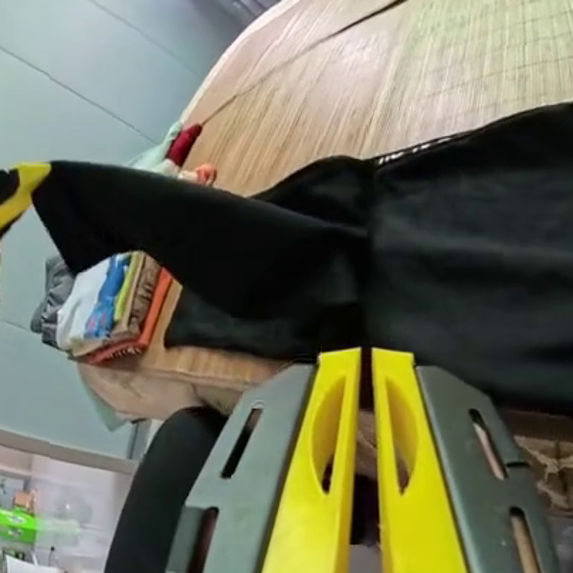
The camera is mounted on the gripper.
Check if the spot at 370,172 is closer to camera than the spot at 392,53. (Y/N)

Y.

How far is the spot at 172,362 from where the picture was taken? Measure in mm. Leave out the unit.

579

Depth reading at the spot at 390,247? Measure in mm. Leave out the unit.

333

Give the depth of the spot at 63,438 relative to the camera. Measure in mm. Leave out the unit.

1643

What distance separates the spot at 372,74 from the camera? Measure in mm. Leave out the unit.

572

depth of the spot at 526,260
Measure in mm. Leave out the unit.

229

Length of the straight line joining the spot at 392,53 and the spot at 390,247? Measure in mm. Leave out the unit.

419

